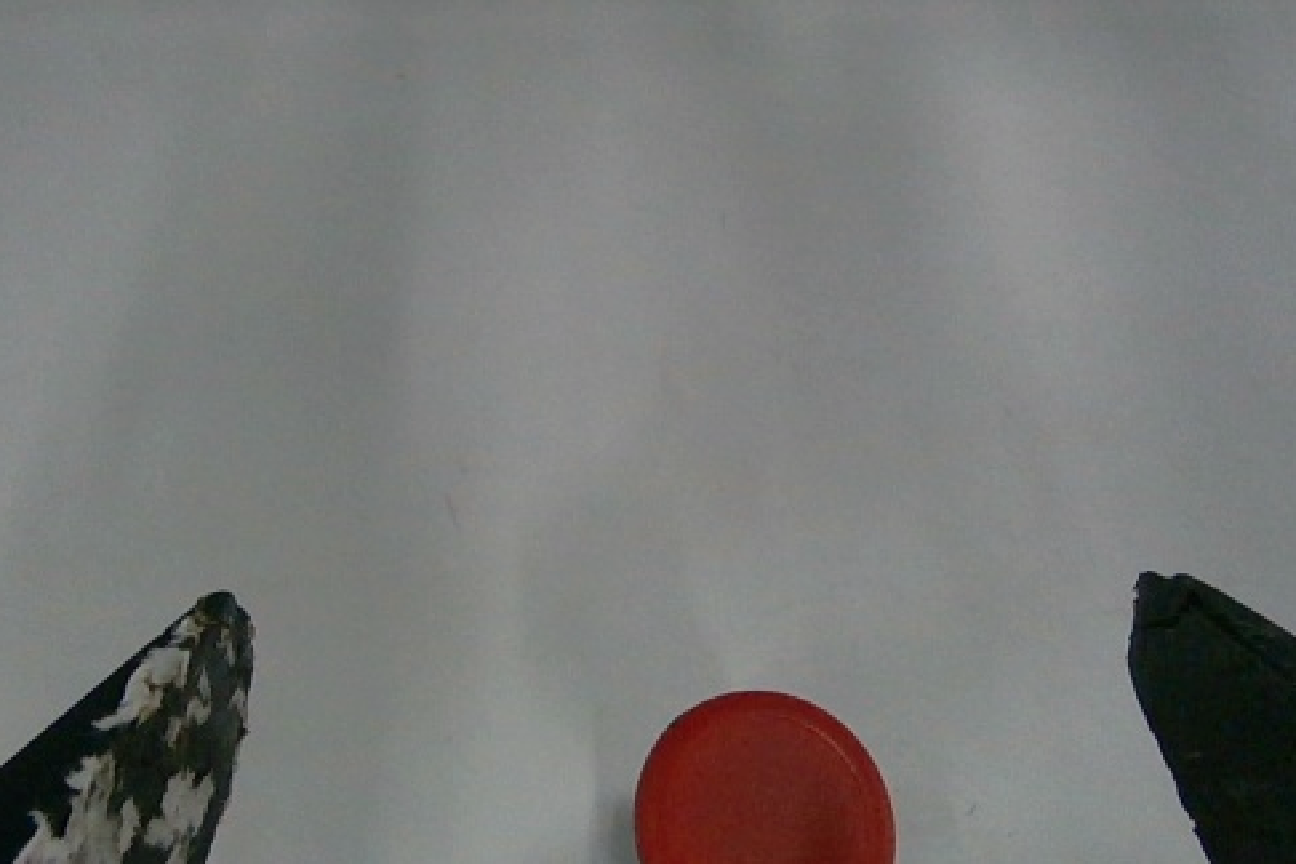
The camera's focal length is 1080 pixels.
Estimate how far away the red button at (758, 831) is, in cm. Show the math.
Physical size ≈ 3.9 cm
Endpoints: (636, 835), (894, 827)
Size in the image = √((894 − 636)² + (835 − 827)²) = 258 px
Depth = focal length × physical size ÷ size in the image = 1080 × 3.9 ÷ 258 = 16.3 cm
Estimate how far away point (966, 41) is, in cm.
36.4
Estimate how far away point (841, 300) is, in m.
0.302
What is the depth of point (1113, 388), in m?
0.285
